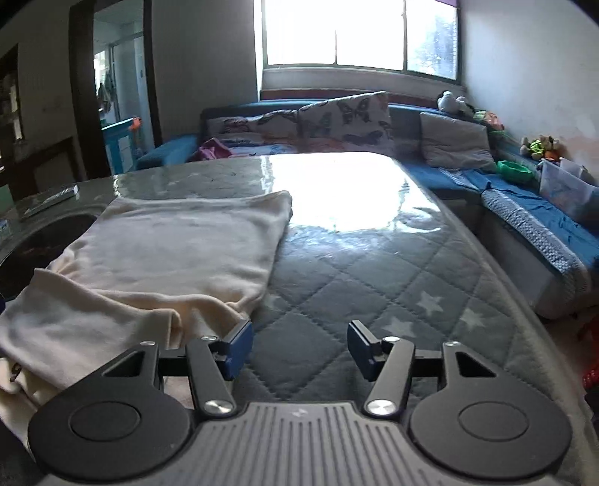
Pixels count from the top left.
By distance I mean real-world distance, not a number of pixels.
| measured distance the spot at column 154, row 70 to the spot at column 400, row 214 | 2.03 metres |
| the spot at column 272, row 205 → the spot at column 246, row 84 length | 1.72 metres |
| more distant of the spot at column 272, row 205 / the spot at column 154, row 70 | the spot at column 154, row 70 |
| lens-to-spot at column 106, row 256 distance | 0.25 metres |
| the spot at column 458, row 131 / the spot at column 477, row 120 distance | 0.31 metres |
